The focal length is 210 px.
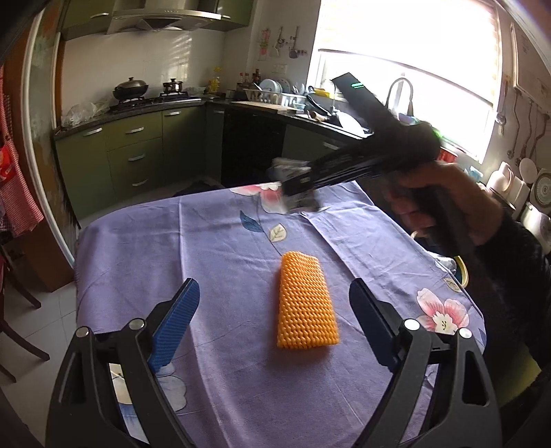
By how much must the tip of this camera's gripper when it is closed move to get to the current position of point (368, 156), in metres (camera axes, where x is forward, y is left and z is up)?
(0.020, -0.076, 0.090)

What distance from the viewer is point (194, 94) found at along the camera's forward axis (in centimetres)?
162.8

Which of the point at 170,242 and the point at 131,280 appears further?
the point at 170,242

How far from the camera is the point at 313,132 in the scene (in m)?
0.988

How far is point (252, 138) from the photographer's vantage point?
4.257 ft

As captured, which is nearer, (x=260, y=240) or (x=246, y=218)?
(x=260, y=240)

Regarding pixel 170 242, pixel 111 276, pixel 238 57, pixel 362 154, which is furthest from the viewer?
pixel 238 57

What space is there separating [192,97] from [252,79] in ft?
1.867

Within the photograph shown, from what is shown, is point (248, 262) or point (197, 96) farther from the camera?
point (197, 96)

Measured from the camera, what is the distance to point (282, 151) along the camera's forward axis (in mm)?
1180

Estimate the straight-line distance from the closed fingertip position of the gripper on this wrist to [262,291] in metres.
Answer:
0.151

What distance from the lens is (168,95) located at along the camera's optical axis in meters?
1.399

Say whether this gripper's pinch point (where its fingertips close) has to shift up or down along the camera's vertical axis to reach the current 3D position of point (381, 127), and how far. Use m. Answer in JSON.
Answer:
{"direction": "up", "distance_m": 0.114}

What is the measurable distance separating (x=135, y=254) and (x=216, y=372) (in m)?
0.208

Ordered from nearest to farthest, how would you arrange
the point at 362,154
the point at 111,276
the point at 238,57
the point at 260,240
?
the point at 362,154
the point at 111,276
the point at 260,240
the point at 238,57

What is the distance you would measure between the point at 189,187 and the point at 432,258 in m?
1.861

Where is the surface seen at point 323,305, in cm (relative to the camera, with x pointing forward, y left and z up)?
(23.9, -6.0, -9.6)

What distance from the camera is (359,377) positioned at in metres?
0.183

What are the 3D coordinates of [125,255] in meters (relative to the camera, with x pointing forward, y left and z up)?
(0.263, 0.224, -0.044)

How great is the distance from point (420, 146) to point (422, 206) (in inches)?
2.20

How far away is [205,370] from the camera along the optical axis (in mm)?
174

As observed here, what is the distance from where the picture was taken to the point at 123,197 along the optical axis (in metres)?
1.368

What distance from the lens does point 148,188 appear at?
151.8 cm

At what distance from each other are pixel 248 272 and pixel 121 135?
1.515 meters

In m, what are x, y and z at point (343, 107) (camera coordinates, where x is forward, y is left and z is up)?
(1.286, -0.496, 0.848)

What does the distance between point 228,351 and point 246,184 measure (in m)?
1.407

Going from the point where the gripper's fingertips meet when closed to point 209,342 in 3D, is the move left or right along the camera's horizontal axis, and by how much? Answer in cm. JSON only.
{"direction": "left", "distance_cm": 7.0}
